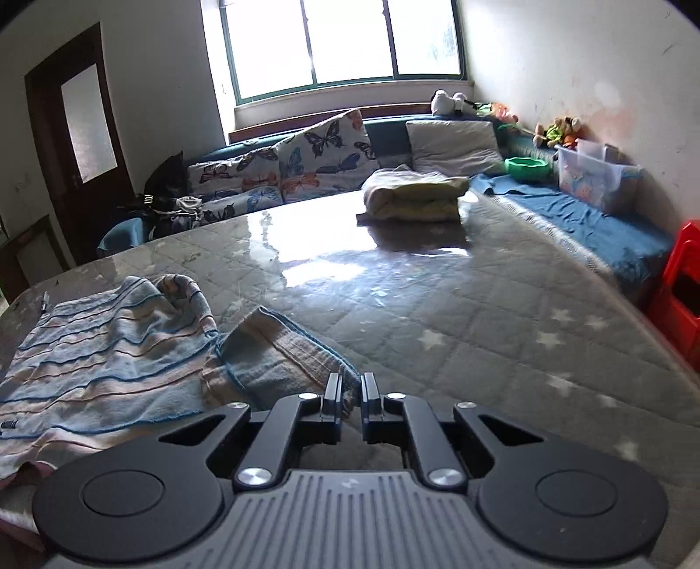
Tell me the distance from the viewpoint to the spot at column 380, row 286. Report lengths in feet.

~1.2 ft

Tell me the distance from the viewpoint to the spot at column 559, row 382. Report lengths in feet.

~0.7 ft

Tell me the distance from the viewpoint to the spot at column 226, row 37. Report lengths in feet.

~7.1 ft

